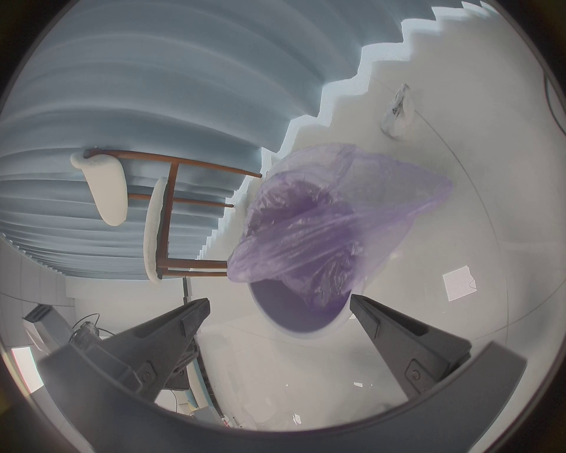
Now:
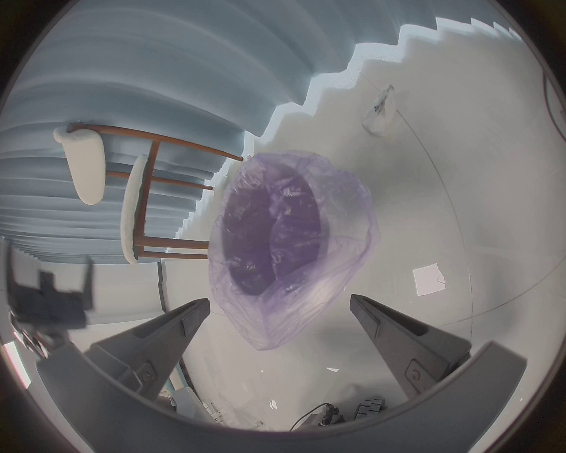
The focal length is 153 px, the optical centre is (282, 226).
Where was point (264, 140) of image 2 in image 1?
[282, 155]
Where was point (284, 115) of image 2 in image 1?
[299, 128]
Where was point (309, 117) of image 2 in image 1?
[325, 128]
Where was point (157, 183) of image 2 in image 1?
[179, 203]
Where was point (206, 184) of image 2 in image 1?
[227, 202]
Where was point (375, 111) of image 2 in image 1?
[394, 114]
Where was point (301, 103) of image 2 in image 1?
[315, 114]
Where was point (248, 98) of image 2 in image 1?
[261, 114]
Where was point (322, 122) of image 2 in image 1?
[339, 132]
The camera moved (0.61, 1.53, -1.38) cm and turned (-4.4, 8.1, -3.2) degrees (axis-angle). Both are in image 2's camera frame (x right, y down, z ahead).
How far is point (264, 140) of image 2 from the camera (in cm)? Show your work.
Match in image 1: (282, 155)
Lens distortion: too large to triangulate
Depth ≈ 58.9 cm
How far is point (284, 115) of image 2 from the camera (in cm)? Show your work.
Match in image 1: (299, 128)
Lens distortion: too large to triangulate
Depth ≈ 52.2 cm
